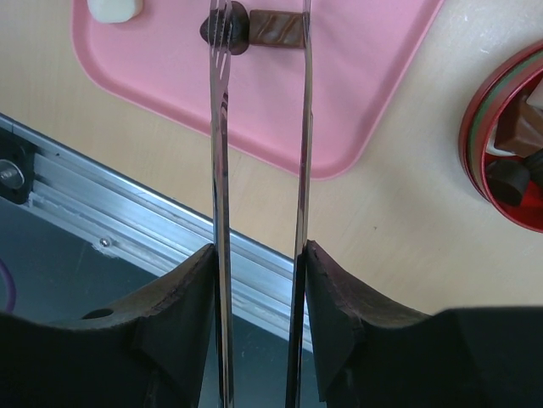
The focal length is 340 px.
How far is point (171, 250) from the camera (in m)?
0.319
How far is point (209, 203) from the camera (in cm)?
28.7
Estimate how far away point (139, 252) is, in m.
0.329
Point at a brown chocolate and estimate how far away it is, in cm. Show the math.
Position in the image: (272, 29)
Endpoints: (250, 27), (303, 30)
Span in the image = sqrt((303 - 250)^2 + (30 - 27)^2) = 53 px
True span: about 3.2 cm
Distance = focal length * true span / span in the image = 340 * 3.2 / 53 = 20.5 cm
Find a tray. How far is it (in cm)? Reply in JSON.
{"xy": [149, 59], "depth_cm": 23.9}
